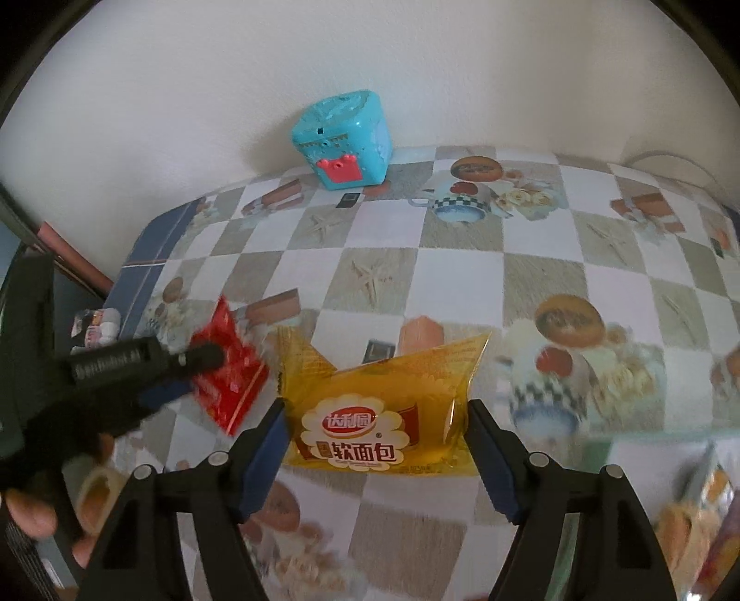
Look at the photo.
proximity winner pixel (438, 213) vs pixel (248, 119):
Pixel (438, 213)
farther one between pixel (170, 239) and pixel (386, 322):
Pixel (170, 239)
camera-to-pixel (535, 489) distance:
5 centimetres
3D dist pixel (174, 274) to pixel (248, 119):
24 centimetres
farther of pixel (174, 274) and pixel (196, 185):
Pixel (196, 185)
